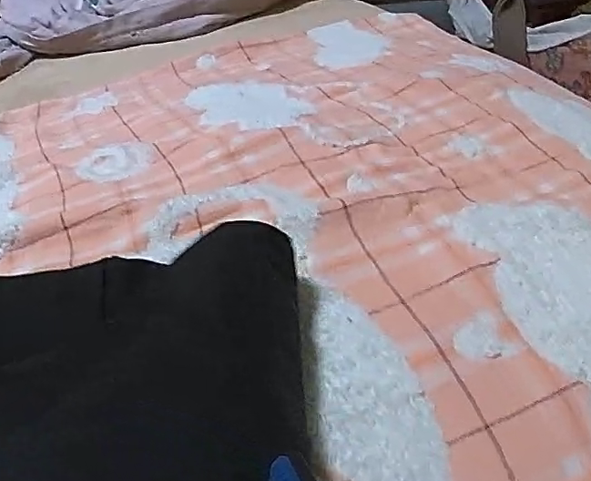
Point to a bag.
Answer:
(577, 12)

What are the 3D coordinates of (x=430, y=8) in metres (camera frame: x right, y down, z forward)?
(0.415, -0.648, 1.463)

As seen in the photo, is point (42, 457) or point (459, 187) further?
point (459, 187)

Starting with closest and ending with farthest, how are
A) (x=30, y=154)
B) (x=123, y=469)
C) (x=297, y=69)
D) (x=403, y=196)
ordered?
(x=123, y=469) < (x=403, y=196) < (x=30, y=154) < (x=297, y=69)

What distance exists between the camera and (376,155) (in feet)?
1.210

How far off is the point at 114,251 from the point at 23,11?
73.4 centimetres

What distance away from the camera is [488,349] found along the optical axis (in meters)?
0.221

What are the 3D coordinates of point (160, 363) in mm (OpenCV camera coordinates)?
(-46, 43, 186)

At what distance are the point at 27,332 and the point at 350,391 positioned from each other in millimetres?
151

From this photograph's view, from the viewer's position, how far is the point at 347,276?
0.269 m

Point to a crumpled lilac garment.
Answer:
(93, 3)

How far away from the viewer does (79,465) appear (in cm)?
15.2

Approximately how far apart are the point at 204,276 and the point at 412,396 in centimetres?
9.6

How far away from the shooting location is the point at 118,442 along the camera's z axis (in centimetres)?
15.8

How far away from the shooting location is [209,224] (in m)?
0.318

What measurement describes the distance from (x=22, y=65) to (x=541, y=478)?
2.846 ft

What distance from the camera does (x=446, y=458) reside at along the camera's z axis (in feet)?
0.591

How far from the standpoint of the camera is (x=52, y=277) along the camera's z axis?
10.78 inches

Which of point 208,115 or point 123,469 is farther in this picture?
point 208,115
